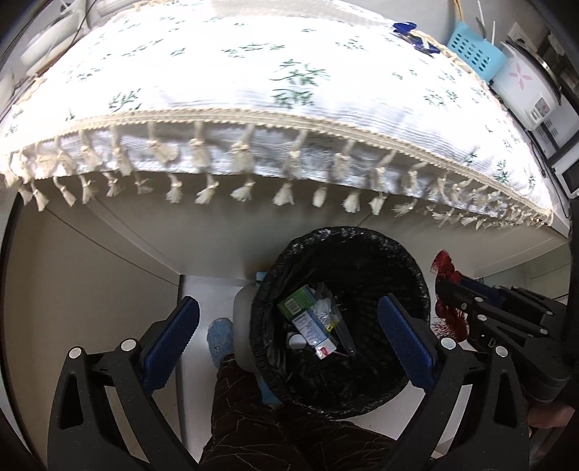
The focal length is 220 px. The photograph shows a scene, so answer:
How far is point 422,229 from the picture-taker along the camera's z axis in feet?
1.033

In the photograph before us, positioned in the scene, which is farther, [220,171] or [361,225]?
[361,225]

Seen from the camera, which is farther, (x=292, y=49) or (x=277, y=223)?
(x=277, y=223)

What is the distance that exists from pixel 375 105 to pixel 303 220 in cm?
20.6

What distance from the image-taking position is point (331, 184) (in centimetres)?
17.8

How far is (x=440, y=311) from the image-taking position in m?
0.153

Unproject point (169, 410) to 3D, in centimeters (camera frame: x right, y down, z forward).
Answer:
(-43.8, 63.7, 55.4)

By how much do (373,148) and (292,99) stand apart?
59 mm

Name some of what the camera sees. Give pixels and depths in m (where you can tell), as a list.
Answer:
- white plastic jug (242, 326): 0.615 m
- blue perforated basket (474, 54)
- white leaf-print tablecloth (217, 73): 0.099 m
- white rice cooker (525, 87)
- tasselled fringe (246, 152): 0.126 m
- trash bin (416, 275): 0.309 m

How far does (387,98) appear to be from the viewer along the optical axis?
0.112 metres

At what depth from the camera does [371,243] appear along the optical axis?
1.056ft

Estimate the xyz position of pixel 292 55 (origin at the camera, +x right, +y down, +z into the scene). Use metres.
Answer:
(0.004, -0.126, 0.115)

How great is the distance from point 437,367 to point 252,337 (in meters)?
0.235

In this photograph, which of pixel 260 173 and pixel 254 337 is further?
pixel 254 337

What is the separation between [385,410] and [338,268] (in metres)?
0.947

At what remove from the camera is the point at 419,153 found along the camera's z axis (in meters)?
0.125

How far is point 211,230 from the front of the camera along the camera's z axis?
34.2 centimetres

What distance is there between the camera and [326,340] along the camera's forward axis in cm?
42.8
